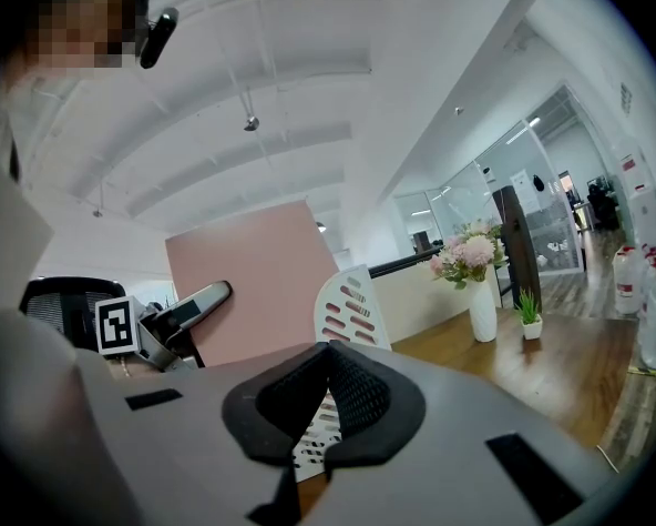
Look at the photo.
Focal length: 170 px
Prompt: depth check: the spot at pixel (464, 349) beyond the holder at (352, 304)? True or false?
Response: true

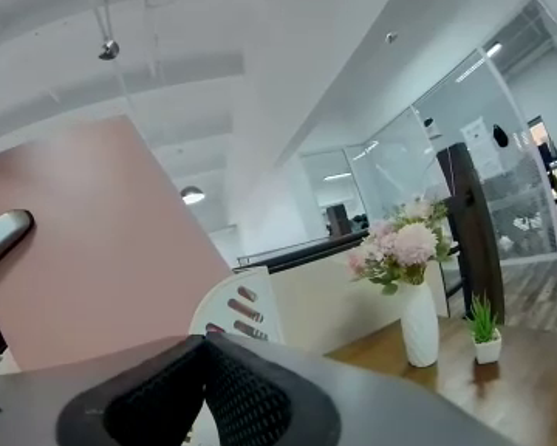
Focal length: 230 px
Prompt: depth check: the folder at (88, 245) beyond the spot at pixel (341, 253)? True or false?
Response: false

